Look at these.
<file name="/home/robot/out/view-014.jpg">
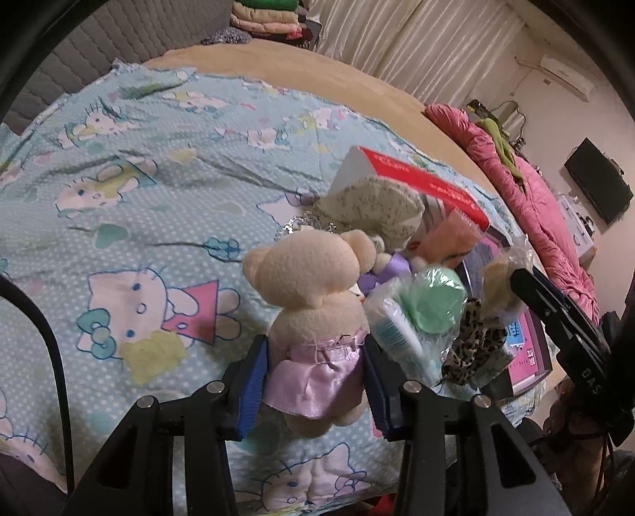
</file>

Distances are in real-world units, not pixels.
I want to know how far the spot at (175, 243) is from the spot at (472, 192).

The spot at (175, 243) and the spot at (472, 192) sit about 0.695 meters from each other.

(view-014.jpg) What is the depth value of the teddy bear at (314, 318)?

The teddy bear at (314, 318) lies at roughly 0.098 meters from the camera.

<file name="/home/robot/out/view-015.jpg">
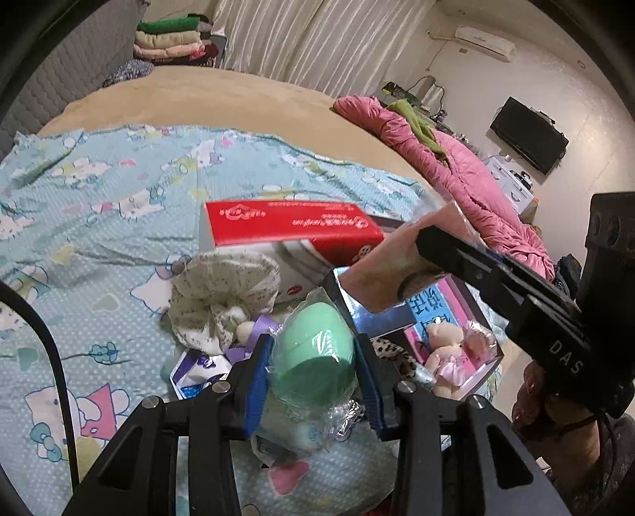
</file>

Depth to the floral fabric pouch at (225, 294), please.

From the viewpoint of this photo, the floral fabric pouch at (225, 294) is 0.172 meters away.

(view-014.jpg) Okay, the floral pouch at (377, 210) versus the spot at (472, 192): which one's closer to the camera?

For the floral pouch at (377, 210) versus the spot at (472, 192), closer to the camera is the floral pouch at (377, 210).

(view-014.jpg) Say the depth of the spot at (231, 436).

Seen from the camera, the spot at (231, 436) lies at a depth of 0.060 meters.

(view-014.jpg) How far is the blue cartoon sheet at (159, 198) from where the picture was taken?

The camera sees the blue cartoon sheet at (159, 198) at a depth of 0.179 meters.

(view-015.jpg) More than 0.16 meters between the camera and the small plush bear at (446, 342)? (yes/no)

yes

